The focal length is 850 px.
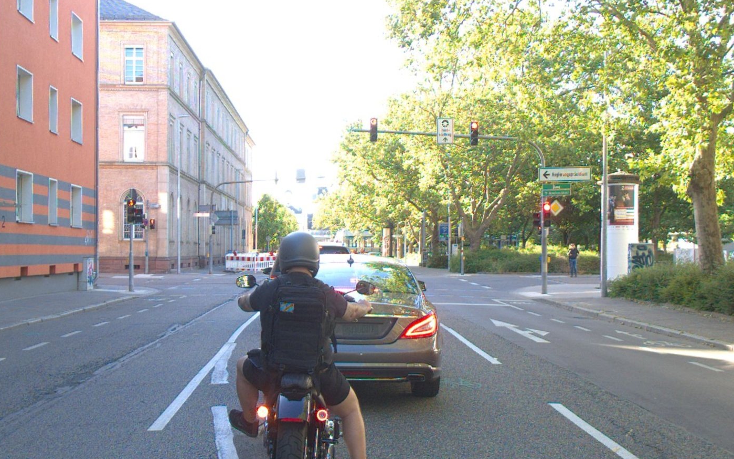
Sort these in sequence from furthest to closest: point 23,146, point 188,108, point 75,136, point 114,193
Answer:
1. point 188,108
2. point 114,193
3. point 75,136
4. point 23,146

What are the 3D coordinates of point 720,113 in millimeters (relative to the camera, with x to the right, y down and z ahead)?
(8719, -2733, 21286)

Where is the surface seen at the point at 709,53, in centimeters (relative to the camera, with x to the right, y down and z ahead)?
(710, -349, 1789)

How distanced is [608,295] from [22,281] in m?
17.4

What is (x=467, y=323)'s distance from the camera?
17.9 metres

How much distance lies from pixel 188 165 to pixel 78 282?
2747cm

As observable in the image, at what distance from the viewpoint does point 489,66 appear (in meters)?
27.4

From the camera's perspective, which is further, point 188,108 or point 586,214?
point 586,214

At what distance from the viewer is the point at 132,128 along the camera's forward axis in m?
48.5

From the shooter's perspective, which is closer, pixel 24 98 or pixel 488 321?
pixel 488 321

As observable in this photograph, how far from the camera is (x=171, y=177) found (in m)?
49.2

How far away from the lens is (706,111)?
69.6 ft

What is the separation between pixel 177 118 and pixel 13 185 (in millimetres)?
29033

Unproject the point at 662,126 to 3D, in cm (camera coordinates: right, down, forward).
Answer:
(724, -239, 2105)

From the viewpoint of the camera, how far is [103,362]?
11678 millimetres

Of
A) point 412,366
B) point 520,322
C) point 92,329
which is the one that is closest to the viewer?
point 412,366

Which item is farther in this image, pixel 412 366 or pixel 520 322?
pixel 520 322

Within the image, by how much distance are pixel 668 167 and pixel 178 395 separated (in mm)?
16740

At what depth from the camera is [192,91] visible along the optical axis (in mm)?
56865

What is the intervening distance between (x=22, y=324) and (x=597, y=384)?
11783 millimetres

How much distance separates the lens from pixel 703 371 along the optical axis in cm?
1137

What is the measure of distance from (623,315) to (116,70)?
118 feet

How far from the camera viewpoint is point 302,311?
4825 millimetres
